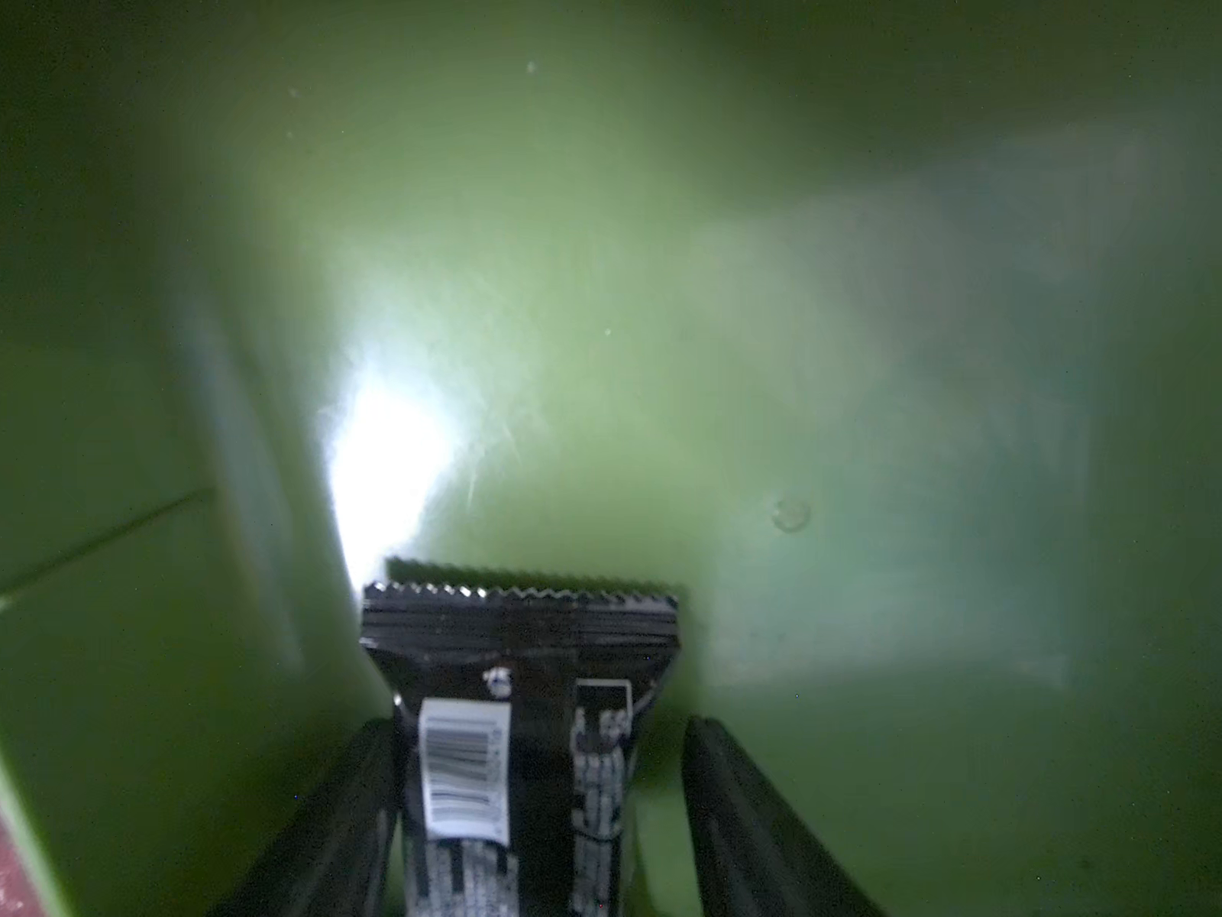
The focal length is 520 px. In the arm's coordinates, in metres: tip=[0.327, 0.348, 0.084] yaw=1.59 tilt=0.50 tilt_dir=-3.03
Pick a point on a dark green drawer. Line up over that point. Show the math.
Dark green drawer: pixel (849, 395)
Spot straight below the gripper: (541, 746)
Error right in the picture ≈ 0.050 m
Error up in the picture ≈ 0.059 m
Picture right, in the arm's axes = (cos(yaw), sin(yaw)) = (cos(1.59), sin(1.59)) = (-0.019, 1.000)
Picture up, in the arm's axes = (-sin(yaw), cos(yaw)) = (-1.000, -0.019)
Move = error right × picture right + error up × picture up = 0.050 × (-0.019, 1.000) + 0.059 × (-1.000, -0.019) = (-0.060, 0.049) m
Goal = tip + move = (0.327, 0.348) + (-0.060, 0.049) = (0.267, 0.397) m
Distance to move = √((-0.060)² + 0.049²) = 0.077 m
Lined up before the move (within 0.02 m)? 0.077 ≥ 0.02, so no
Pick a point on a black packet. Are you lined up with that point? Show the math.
Black packet: pixel (515, 753)
Spot straight below the gripper: (541, 746)
Error right in the picture ≈ -0.003 m
Error up in the picture ≈ 0.005 m
Picture right, in the arm's axes = (cos(yaw), sin(yaw)) = (cos(1.59), sin(1.59)) = (-0.019, 1.000)
Picture up, in the arm's axes = (-sin(yaw), cos(yaw)) = (-1.000, -0.019)
Move = error right × picture right + error up × picture up = -0.003 × (-0.019, 1.000) + 0.005 × (-1.000, -0.019) = (-0.005, -0.003) m
Goal = tip + move = (0.327, 0.348) + (-0.005, -0.003) = (0.322, 0.345) m
Distance to move = √((-0.005)² + (-0.003)²) = 0.006 m
Lined up (within 0.02 m)? 0.006 < 0.02, so yes
